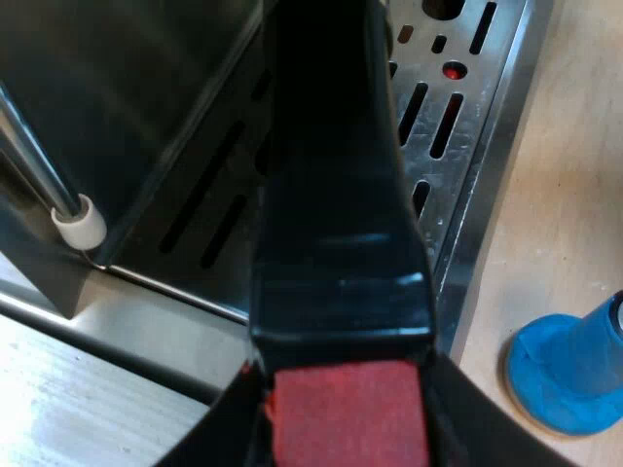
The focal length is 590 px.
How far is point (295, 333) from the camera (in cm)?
7.6
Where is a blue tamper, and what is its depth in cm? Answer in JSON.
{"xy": [569, 374], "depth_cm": 22.5}
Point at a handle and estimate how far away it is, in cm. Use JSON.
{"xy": [331, 195], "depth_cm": 8.9}
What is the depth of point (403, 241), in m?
0.084
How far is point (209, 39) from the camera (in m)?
0.236
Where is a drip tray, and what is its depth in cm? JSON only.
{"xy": [458, 107], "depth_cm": 25.3}
